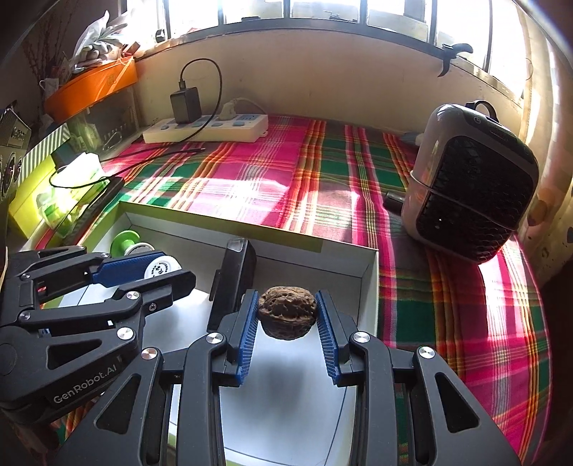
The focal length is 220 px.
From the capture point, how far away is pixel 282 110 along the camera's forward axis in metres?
0.392

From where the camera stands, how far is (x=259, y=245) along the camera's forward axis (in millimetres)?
159

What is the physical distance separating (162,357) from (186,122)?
1.301 feet

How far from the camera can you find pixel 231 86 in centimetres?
36.3

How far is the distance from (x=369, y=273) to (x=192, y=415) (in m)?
0.127

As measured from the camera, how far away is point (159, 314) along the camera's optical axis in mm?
138

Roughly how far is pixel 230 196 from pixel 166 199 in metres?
0.079

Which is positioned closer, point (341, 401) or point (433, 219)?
point (341, 401)

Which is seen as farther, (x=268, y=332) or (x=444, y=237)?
(x=444, y=237)

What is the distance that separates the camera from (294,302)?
10.2cm

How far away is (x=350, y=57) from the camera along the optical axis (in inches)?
11.01

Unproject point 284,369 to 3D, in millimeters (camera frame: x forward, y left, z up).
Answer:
(118, 0, -79)

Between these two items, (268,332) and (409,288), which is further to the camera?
(409,288)

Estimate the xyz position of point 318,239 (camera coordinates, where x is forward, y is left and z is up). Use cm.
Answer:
(14.1, -2.2, 0.0)

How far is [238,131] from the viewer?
11.95 inches

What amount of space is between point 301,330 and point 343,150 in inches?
11.04

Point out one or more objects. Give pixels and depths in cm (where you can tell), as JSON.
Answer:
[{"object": "brown walnut", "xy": [287, 311], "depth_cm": 10.1}, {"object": "bottle cap", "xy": [161, 268]}]

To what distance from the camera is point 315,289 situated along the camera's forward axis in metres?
0.154
